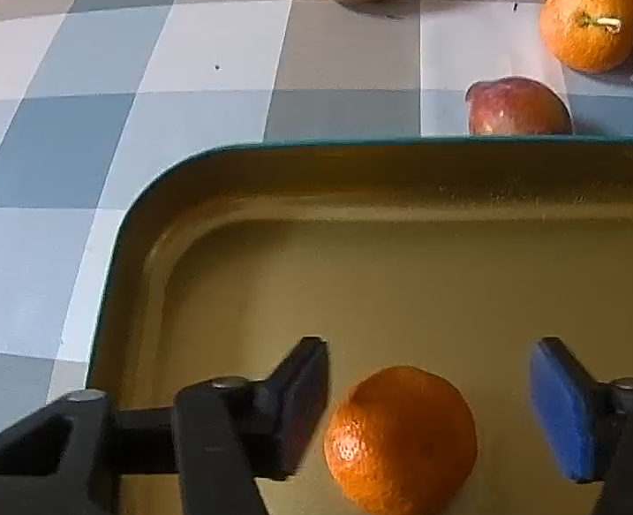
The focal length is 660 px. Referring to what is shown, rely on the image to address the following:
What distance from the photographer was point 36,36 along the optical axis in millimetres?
317

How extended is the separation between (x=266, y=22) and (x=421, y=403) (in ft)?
0.68

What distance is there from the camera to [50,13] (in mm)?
326

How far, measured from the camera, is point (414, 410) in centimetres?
16.4

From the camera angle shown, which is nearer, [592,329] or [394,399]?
[394,399]

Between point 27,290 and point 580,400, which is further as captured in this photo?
point 27,290

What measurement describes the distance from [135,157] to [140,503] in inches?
5.46

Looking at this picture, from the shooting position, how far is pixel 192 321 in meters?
0.22

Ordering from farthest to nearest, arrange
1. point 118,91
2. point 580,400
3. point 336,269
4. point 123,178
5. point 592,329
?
point 118,91, point 123,178, point 336,269, point 592,329, point 580,400

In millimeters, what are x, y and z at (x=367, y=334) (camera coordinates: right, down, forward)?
(16, 25, 212)

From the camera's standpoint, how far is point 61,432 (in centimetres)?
9.5

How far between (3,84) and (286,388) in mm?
261

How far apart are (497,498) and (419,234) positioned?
0.09 m

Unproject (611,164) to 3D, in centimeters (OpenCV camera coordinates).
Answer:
(10.1, -3.1, 21.0)

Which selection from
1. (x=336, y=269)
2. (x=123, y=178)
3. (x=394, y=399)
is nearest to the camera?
(x=394, y=399)

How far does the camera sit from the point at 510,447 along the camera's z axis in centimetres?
18.8

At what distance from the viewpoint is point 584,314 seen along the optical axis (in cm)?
20.6

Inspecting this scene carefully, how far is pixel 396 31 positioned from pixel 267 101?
70 millimetres

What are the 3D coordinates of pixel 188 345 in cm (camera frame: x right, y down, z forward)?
(-4.3, 2.9, 21.5)

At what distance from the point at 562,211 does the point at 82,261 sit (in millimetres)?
178

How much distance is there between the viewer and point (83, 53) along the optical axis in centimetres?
30.4

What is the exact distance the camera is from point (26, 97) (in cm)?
29.2

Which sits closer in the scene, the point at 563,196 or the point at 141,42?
the point at 563,196
